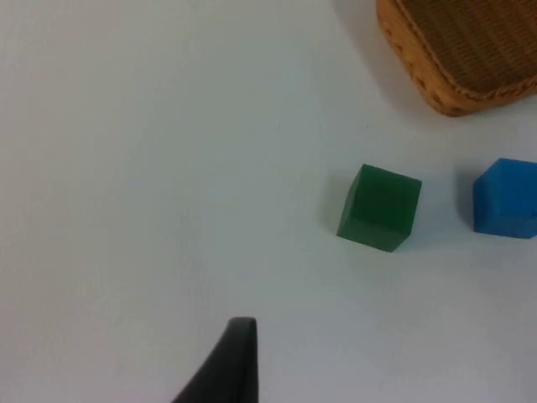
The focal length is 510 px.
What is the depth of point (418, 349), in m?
0.411
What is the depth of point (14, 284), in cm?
40.1
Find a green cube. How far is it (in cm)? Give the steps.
Position in the image: (380, 207)
Opposite edges: (369, 246), (391, 172)
Apparent span = √((391 − 369)² + (246 − 172)²) = 77 px
Real span ≈ 6.5 cm
Depth = focal length × real span / apparent span = 510 × 6.5 / 77 = 43.1 cm
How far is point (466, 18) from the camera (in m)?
0.532
